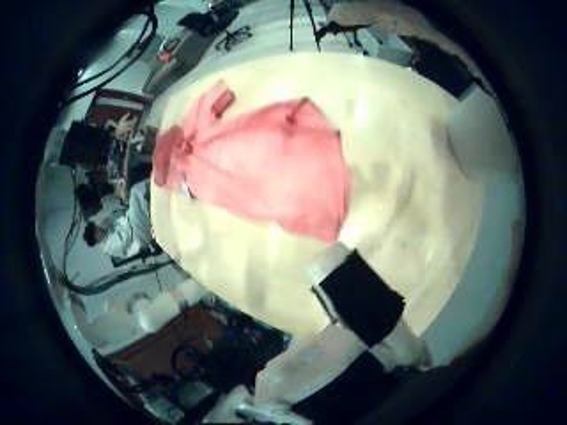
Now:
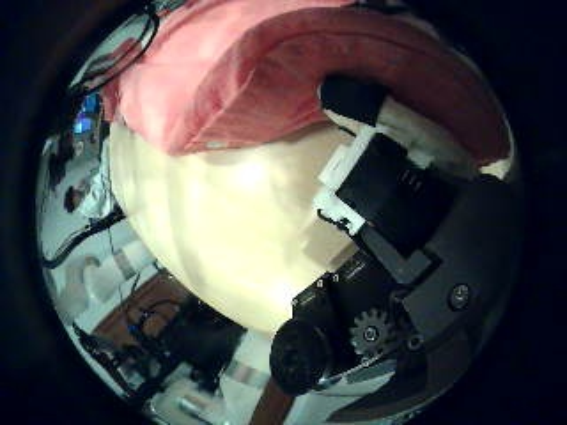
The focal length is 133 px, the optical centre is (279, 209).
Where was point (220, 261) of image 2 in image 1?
[285, 280]
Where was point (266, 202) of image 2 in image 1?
[312, 247]
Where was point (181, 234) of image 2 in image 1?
[256, 269]
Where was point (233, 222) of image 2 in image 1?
[296, 257]
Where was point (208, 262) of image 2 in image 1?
[275, 284]
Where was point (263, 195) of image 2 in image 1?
[310, 244]
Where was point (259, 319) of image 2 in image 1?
[305, 320]
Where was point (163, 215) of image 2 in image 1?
[241, 259]
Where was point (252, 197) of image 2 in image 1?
[306, 246]
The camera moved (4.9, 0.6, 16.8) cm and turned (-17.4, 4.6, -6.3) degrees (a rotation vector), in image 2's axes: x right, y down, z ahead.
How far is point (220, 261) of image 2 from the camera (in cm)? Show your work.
In image 1: (285, 280)
Lens distortion: too large to triangulate
Depth by eye ≈ 14.9 cm
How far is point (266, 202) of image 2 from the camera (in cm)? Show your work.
In image 1: (312, 247)
Lens distortion: small
Corrected for the turn = (312, 247) rotated by (17.4, -4.6, 6.3) degrees = (298, 208)
Parallax in x = 298 − 266 = 32 px
Pixels from centre = 298 − 279 = 19 px
Depth = (focal length × move right − pixels from centre × move ahead) / parallax = (133 × 4.9 − 19 × 16.8) / 32 = (651.7 − 319.2) / 32 = 332.5 / 32 = 10.4 cm
